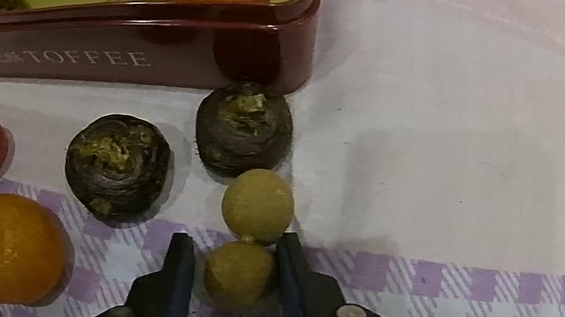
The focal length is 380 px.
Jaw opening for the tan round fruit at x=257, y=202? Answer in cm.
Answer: 2.2 cm
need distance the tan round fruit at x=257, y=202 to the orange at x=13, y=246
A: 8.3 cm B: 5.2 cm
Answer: A
